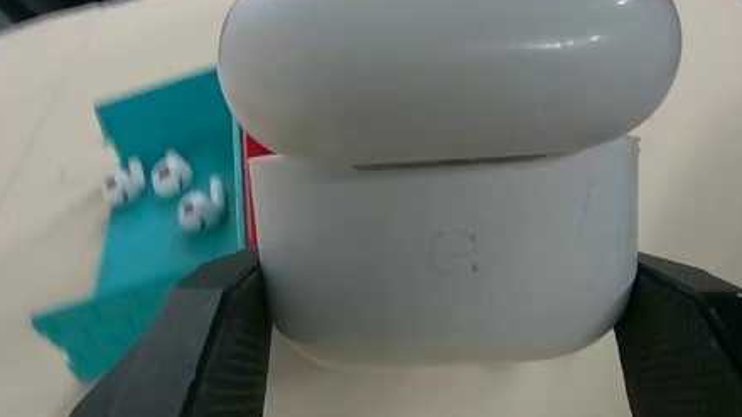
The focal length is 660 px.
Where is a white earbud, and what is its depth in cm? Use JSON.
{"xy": [171, 174], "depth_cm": 31.0}
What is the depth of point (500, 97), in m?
0.073
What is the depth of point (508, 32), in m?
0.073
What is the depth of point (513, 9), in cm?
7.3
